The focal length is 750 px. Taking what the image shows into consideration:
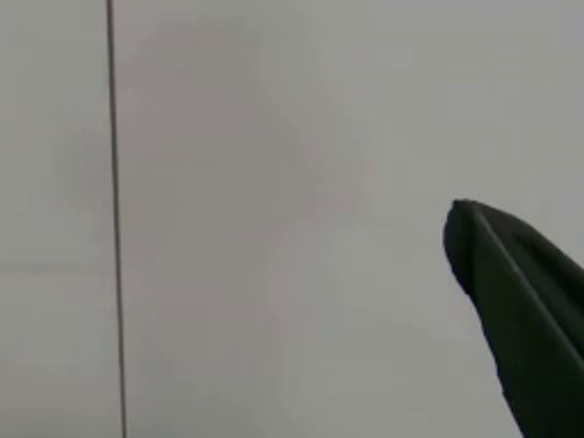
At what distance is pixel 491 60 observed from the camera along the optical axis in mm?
338

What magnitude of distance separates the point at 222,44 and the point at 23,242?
0.14 metres

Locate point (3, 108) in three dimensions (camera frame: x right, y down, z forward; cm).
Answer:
(-12.2, -4.8, 30.3)

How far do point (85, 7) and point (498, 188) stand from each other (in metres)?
0.22

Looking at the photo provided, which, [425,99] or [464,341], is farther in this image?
[464,341]

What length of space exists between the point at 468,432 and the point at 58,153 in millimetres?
356

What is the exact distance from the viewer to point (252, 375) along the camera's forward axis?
46.0 centimetres

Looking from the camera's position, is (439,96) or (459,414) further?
(459,414)

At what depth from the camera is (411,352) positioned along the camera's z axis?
47.0 centimetres

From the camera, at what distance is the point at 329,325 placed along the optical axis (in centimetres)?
44.0

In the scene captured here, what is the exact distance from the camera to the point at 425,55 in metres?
0.33

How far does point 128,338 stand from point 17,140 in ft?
0.49

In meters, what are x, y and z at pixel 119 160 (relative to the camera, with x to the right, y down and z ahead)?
(-0.078, -0.027, 0.334)

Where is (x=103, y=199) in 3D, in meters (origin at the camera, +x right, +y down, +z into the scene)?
(-0.089, -0.009, 0.347)

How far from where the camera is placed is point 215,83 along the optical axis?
0.32 meters

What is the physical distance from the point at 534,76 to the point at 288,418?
0.26 m

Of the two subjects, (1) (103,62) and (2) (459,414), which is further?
(2) (459,414)

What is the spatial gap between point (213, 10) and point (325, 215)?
12.7cm

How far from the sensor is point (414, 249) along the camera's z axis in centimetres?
41.0

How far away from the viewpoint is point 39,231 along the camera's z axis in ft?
1.16

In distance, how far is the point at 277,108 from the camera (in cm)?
33.2
